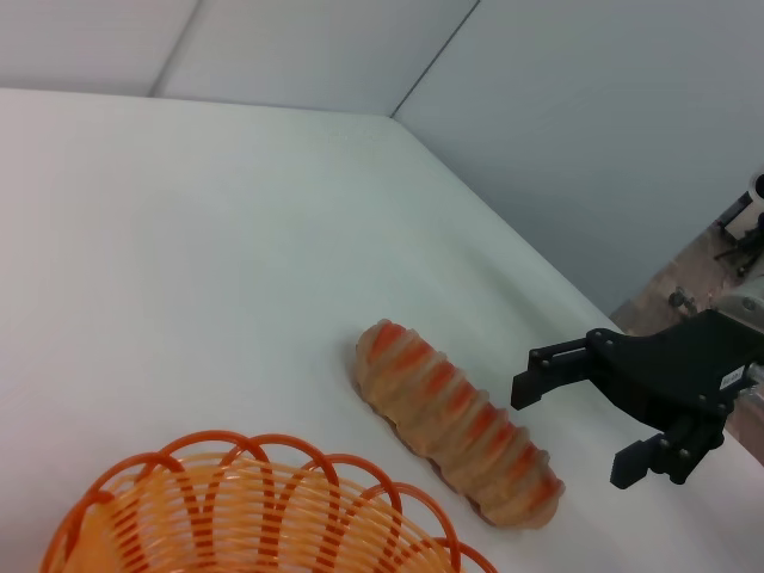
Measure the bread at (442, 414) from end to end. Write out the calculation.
Physical span ≈ 13.3 cm
Edge pixels: (360, 338), (551, 516)
Apparent span = √((551 − 360)² + (516 − 338)²) = 261 px
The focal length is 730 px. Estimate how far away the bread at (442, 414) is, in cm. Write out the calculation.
Depth = focal length × physical span ÷ apparent span = 730 × 13.3 ÷ 261 = 37.2 cm
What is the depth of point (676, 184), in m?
0.76
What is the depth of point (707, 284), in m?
3.62
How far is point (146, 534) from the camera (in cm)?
23.1
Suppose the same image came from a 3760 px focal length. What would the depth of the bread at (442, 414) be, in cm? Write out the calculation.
Depth = focal length × physical span ÷ apparent span = 3760 × 13.3 ÷ 261 = 191.6 cm
